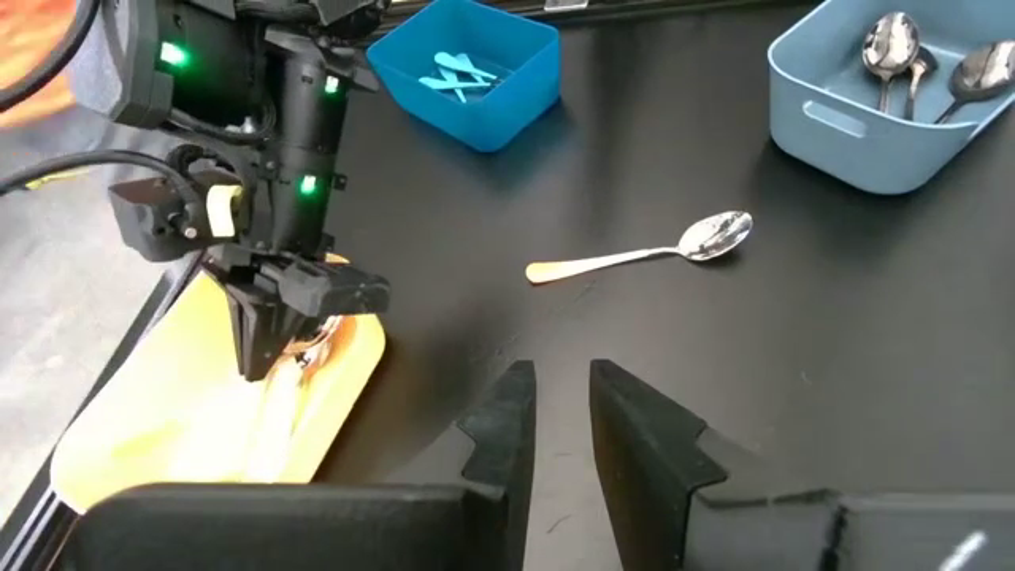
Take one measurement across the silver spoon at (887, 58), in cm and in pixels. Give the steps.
True span ≈ 3.9 cm
Edges: (862, 45), (907, 70)
Apparent span = √((907 − 862)² + (70 − 45)²) = 51 px
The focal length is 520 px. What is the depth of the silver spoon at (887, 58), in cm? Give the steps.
Depth = focal length × true span / apparent span = 520 × 3.9 / 51 = 39.8 cm
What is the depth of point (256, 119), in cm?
26.9
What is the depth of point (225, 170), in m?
0.269
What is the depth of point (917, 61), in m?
0.407
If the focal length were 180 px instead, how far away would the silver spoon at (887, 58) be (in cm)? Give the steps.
Depth = focal length × true span / apparent span = 180 × 3.9 / 51 = 13.8 cm
